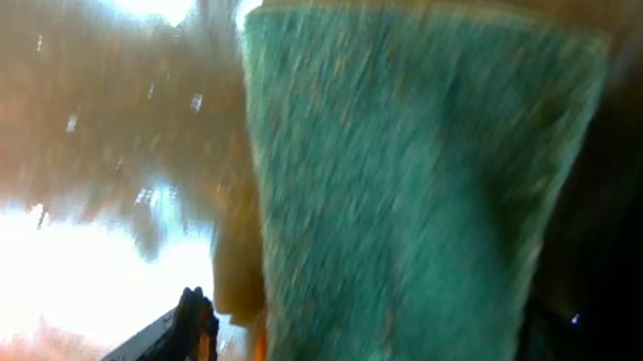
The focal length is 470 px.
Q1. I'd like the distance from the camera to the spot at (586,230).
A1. Somewhere near 9.5 centimetres.

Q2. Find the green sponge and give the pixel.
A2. (406,186)

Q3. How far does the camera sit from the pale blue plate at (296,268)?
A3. I can't tell, because I don't see any pale blue plate.

